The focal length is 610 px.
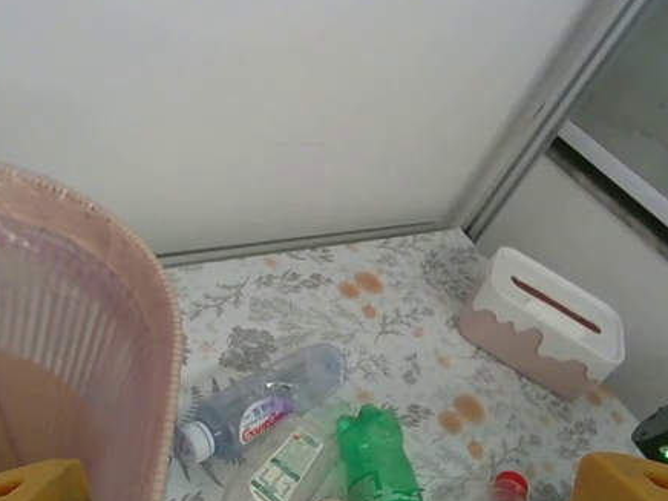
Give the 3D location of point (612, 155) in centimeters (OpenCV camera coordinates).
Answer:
(41.5, -14.1, 91.0)

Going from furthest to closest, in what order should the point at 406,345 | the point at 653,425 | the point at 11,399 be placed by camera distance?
the point at 406,345, the point at 653,425, the point at 11,399

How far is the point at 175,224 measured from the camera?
69.6cm

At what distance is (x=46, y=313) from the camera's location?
0.268 metres

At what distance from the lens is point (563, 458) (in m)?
0.692

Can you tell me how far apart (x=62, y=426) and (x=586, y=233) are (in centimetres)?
86.8

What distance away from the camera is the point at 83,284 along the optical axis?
0.256 m

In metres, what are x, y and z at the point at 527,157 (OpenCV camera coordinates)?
(0.302, -0.145, 0.949)

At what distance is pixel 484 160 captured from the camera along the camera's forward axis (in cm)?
100.6

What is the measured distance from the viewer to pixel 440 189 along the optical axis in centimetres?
99.6

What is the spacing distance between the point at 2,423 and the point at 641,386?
2.959 ft

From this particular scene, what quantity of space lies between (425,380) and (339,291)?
0.491ft

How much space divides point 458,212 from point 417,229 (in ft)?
0.378

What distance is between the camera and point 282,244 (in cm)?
78.8

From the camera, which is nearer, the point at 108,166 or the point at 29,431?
the point at 29,431

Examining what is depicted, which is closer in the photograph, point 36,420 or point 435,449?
point 36,420

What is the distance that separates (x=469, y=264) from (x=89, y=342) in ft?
2.390

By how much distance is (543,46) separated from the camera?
2.874ft

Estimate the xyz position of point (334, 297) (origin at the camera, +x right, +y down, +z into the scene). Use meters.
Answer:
(0.001, 0.058, 0.739)

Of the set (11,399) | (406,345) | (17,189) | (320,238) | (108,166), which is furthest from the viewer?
(320,238)

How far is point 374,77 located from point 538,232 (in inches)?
18.22

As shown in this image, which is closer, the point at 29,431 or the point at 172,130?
the point at 29,431

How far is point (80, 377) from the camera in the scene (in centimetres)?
28.0
